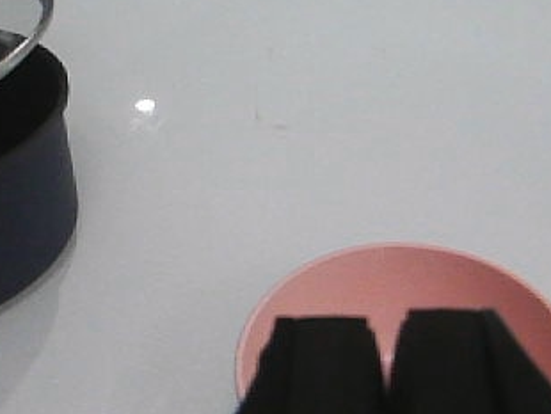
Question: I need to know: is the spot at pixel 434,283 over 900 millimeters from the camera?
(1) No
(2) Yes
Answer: 1

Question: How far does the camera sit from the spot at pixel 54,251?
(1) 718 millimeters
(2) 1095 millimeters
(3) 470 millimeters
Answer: 3

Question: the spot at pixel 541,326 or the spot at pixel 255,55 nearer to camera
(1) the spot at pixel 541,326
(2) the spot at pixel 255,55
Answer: 1

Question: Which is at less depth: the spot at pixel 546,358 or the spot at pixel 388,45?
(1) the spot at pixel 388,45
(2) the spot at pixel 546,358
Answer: 2

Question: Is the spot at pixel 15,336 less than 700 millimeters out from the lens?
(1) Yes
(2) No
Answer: 1

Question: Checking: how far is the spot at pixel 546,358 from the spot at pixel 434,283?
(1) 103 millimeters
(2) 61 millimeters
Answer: 2

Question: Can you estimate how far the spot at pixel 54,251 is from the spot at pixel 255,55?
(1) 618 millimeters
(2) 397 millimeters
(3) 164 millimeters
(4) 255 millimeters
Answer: 4

